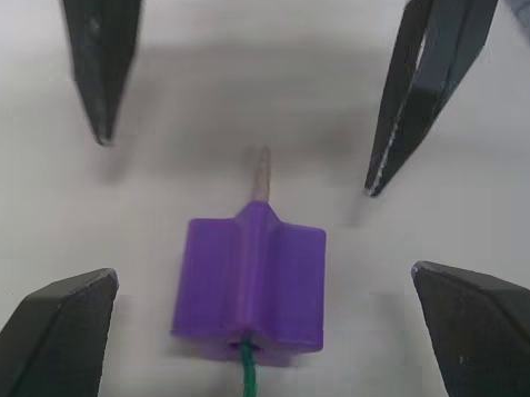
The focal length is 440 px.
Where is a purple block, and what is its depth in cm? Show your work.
Position in the image: (252, 280)
Edge pixels: (181, 275), (323, 286)
Size in the image = √((323 - 181)² + (286 - 275)²) = 142 px
Actual size ≈ 3.1 cm
Distance from the camera = focal length × actual size / size in the image = 440 × 3.1 / 142 = 9.6 cm
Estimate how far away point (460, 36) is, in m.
0.091
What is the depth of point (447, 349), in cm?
8.5
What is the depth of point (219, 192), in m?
0.127
